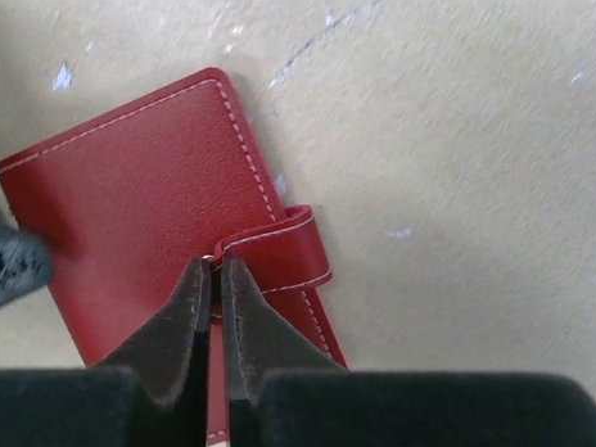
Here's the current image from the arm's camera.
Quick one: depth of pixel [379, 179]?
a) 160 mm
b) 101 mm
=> a
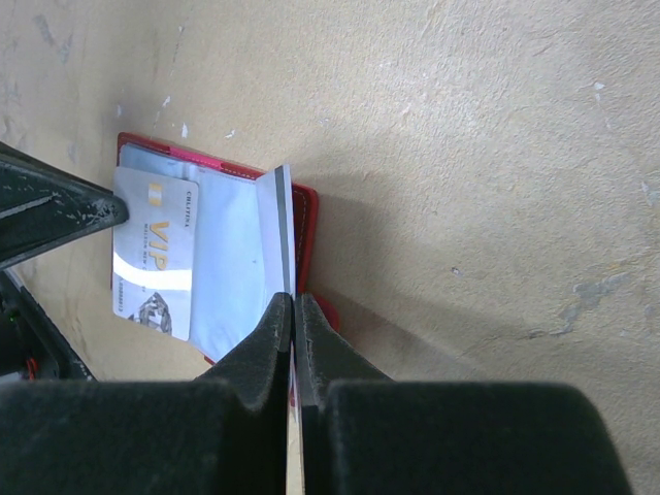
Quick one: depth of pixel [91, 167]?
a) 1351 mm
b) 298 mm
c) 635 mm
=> b
